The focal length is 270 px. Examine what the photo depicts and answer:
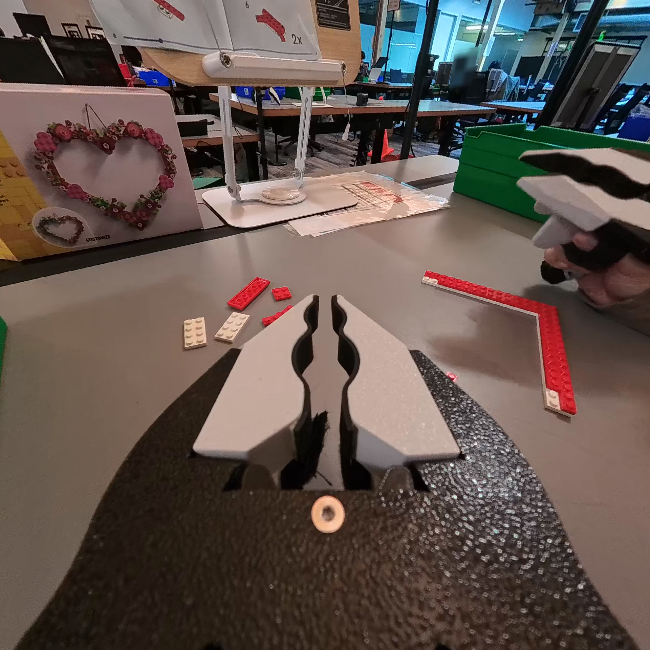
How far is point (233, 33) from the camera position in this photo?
0.291 m

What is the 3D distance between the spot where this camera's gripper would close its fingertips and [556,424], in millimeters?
180

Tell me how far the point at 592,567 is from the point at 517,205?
19.63 inches

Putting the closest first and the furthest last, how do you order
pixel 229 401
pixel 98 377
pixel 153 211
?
pixel 229 401 < pixel 98 377 < pixel 153 211

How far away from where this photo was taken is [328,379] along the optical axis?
202 millimetres

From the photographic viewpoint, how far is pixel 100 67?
2.257 metres

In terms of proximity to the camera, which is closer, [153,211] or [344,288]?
[344,288]

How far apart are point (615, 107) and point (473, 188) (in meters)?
5.056

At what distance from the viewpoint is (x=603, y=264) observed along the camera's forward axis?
22.0cm

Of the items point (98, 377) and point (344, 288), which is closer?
point (98, 377)

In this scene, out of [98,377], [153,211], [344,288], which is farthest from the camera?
[153,211]

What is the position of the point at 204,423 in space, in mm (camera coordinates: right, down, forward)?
(-31, 25, 70)

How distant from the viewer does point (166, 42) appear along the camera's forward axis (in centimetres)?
25.6

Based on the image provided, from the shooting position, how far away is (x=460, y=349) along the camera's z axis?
0.231 meters

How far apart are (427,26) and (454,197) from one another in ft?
1.255

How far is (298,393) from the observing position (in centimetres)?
7.8

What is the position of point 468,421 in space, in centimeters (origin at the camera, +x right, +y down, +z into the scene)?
(3.7, 2.5, 7.1)

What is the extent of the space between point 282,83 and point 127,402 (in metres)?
0.399

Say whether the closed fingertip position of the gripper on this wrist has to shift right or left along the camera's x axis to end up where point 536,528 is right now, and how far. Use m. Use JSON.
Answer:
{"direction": "right", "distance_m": 0.040}

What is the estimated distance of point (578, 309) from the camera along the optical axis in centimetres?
27.9

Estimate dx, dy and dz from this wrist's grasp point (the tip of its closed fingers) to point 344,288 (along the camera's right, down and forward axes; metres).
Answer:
(0.020, -0.023, 0.134)

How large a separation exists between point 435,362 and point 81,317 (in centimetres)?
30.2

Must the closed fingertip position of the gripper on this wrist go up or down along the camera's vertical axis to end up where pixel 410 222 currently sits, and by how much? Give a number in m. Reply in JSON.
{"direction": "up", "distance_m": 0.144}

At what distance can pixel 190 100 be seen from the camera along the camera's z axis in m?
3.034

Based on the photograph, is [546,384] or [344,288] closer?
[546,384]

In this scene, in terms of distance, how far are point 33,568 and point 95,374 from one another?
0.109 meters

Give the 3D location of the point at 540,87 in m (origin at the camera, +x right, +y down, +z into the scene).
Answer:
(3.852, -4.252, 4.882)
